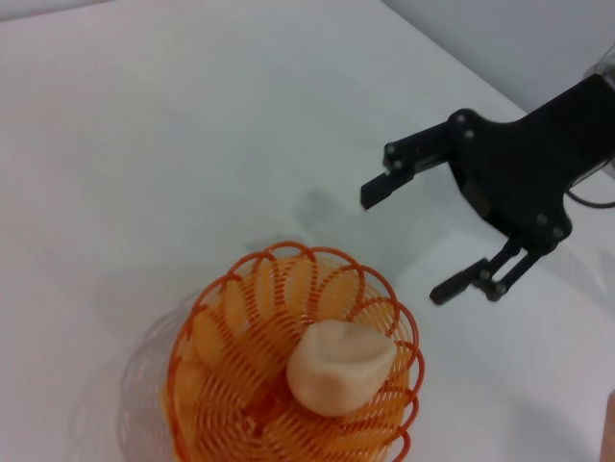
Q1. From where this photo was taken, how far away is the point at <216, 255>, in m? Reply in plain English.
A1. From the lens, the point at <216, 255> is about 0.401 metres away.

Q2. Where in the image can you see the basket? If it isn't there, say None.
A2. <192, 385>

